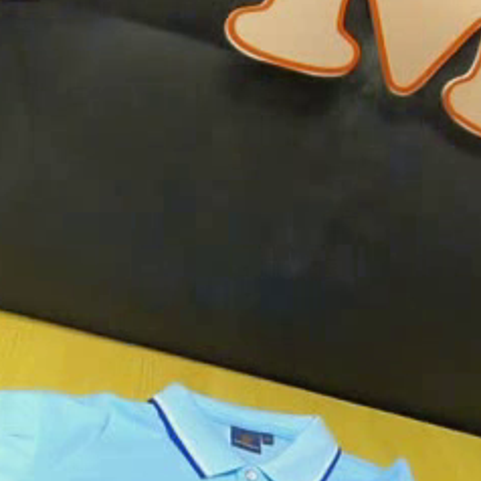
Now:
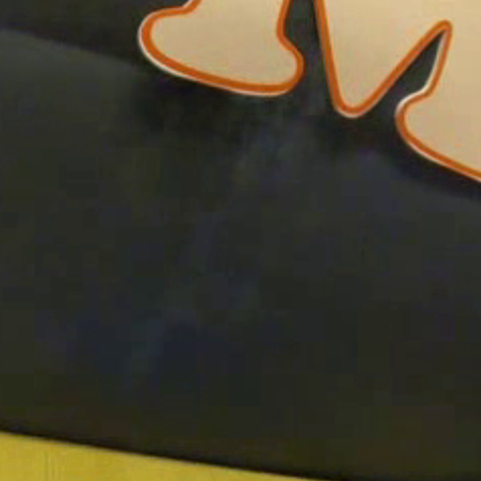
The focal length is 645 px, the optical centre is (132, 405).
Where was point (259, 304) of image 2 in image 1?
[326, 245]
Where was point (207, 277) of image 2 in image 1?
[283, 220]
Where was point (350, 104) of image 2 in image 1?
[400, 84]
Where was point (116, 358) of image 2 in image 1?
[207, 282]
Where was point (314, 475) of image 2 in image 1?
[371, 400]
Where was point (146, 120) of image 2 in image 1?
[234, 93]
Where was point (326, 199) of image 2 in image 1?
[383, 161]
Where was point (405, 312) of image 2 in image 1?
[451, 260]
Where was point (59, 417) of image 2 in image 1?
[158, 329]
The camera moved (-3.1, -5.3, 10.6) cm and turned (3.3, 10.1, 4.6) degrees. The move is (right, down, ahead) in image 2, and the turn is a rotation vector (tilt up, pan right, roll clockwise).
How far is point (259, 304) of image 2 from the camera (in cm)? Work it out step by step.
Match in image 1: (326, 245)
Lens distortion: too large to triangulate
Estimated depth ~ 45.2 cm
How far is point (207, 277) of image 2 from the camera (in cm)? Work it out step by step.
Match in image 1: (283, 220)
Lens distortion: too large to triangulate
Estimated depth ~ 43.8 cm
